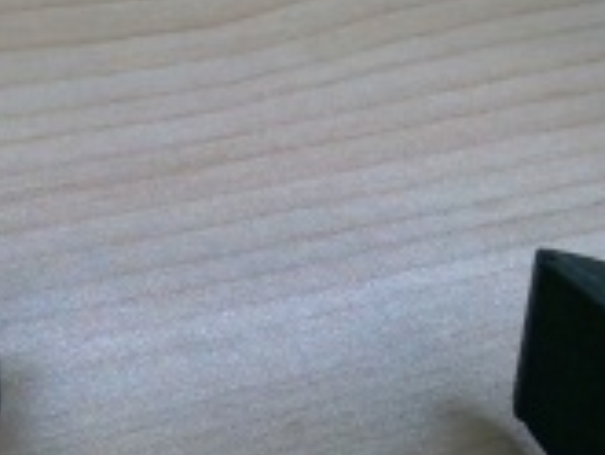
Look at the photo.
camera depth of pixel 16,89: 13.1 cm
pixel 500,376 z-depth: 12.0 cm
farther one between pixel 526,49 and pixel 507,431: pixel 526,49
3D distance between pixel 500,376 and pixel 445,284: 1.6 cm
